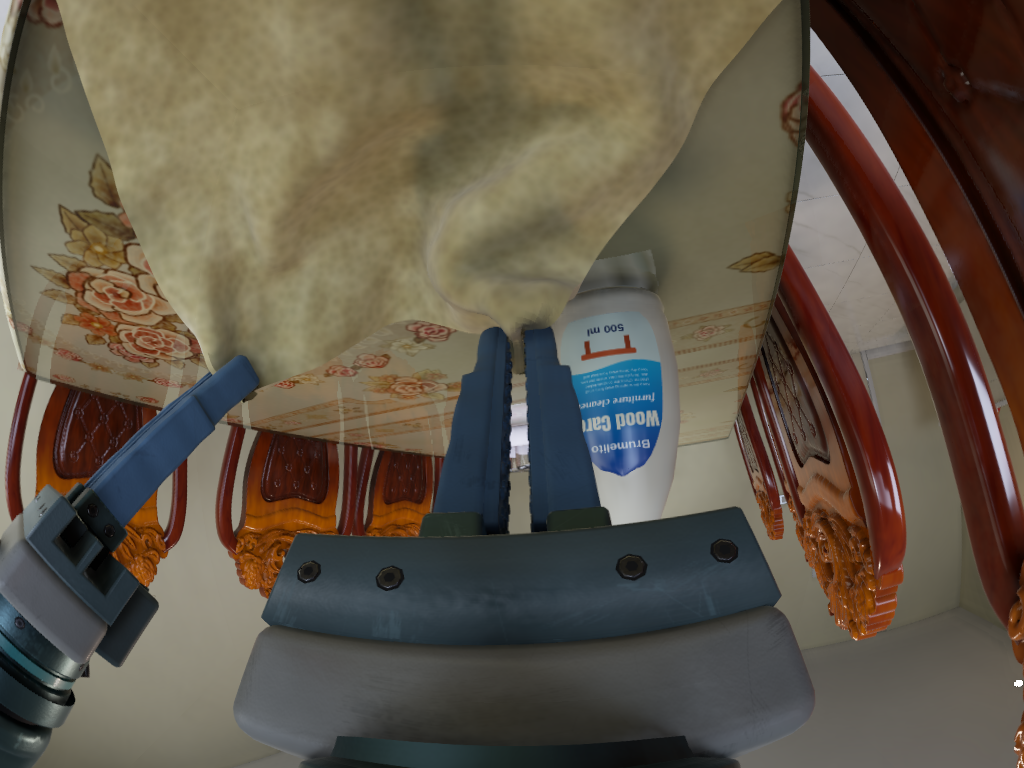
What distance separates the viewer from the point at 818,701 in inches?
66.46

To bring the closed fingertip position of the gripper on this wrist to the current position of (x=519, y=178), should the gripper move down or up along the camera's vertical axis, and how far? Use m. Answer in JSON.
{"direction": "up", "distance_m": 0.062}

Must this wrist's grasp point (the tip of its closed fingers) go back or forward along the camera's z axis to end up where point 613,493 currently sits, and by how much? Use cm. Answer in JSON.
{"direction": "forward", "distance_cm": 8.7}

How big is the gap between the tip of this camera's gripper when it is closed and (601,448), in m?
0.123

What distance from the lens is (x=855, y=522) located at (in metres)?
0.328

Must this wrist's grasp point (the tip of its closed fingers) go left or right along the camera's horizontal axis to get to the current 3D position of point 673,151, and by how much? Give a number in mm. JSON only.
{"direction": "right", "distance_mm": 63}

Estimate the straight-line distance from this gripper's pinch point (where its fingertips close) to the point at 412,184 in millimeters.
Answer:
91

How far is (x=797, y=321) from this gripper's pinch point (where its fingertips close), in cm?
35.2

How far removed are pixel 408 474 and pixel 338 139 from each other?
53.21 inches

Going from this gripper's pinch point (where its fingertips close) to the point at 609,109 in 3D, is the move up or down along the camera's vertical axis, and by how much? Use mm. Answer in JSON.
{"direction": "up", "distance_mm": 86}

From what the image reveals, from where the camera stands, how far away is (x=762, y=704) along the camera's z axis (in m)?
0.031

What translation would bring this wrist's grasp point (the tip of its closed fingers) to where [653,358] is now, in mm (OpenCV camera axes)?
(93, 0, 96)

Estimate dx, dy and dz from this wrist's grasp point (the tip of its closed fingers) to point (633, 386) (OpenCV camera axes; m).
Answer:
(0.077, 0.018, 0.091)

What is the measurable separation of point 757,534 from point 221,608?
4276 millimetres

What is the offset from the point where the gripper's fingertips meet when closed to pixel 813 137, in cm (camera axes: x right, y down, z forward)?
(20.9, -15.6, 2.4)

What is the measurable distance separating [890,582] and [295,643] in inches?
19.84

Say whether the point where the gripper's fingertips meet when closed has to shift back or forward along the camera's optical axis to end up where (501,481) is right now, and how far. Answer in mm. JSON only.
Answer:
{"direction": "back", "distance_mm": 76}

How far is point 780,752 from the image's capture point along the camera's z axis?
1.334 m

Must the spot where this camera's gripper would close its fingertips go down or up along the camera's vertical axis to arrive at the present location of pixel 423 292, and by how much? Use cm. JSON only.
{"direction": "up", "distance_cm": 3.3}

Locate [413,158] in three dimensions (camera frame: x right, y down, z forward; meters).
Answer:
(-0.043, -0.098, 0.154)
